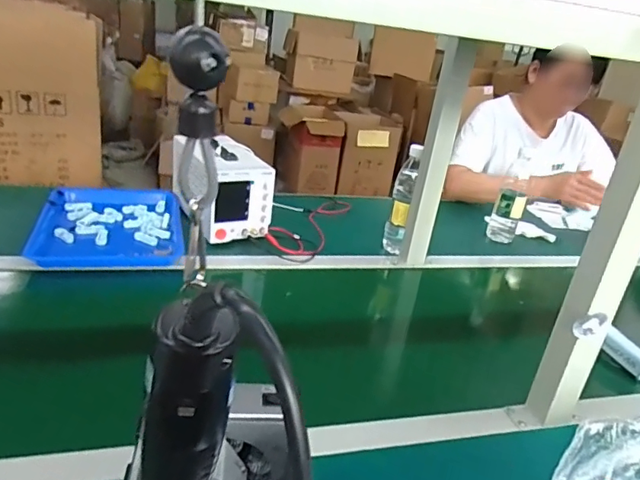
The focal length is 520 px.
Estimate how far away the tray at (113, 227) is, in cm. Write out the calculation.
Edge pixels: (23, 248), (184, 247)
Real span ~ 32.2 cm
Span in pixels = sqrt((184 - 23)**2 + (248 - 247)**2) = 161 px
Distance = focal length * real span / span in pixels = 520 * 32.2 / 161 = 104.0 cm
